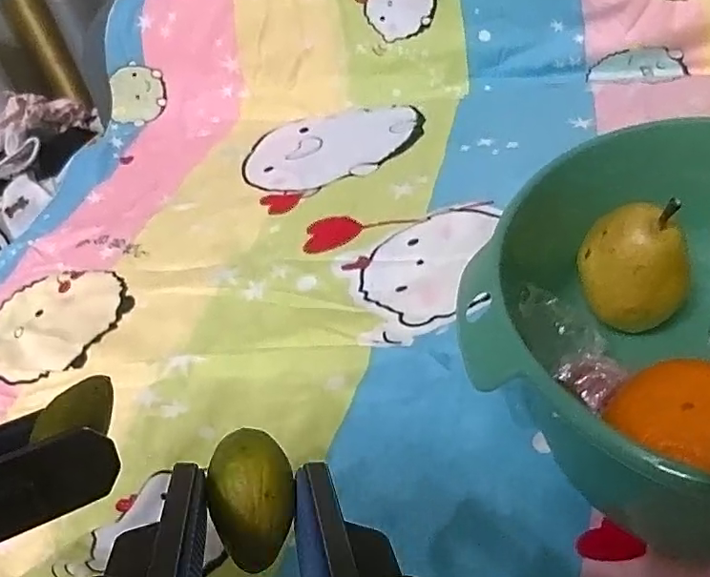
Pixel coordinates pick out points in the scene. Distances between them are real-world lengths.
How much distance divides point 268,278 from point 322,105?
11.18 inches

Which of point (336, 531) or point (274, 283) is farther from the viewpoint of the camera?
point (274, 283)

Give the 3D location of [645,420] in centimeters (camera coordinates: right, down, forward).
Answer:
(9.8, 4.1, 17.5)

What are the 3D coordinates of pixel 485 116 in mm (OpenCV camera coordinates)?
(113, -144, 476)

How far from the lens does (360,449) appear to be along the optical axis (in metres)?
0.26

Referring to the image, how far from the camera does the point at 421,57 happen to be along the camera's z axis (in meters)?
0.56

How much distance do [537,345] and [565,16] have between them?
40.1 centimetres

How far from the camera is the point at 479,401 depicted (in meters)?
0.26

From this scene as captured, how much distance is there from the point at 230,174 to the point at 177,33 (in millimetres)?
234

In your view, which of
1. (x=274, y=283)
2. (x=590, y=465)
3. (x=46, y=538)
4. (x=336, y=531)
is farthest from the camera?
(x=274, y=283)

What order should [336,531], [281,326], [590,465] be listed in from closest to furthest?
[336,531] → [590,465] → [281,326]

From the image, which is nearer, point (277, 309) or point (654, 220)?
point (654, 220)

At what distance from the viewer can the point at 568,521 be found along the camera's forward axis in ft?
0.67

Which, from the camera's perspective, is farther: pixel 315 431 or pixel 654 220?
pixel 315 431

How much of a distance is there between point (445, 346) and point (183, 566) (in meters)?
0.22

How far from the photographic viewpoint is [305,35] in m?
0.58

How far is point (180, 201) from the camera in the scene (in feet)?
1.66

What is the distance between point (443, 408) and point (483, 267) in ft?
0.25

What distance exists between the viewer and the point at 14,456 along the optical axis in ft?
0.37

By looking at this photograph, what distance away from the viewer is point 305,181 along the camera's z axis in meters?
0.47

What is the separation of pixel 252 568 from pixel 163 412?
215 mm

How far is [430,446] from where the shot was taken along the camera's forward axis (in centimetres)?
24.9

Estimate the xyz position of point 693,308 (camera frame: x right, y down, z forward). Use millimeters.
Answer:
(170, 7, 260)
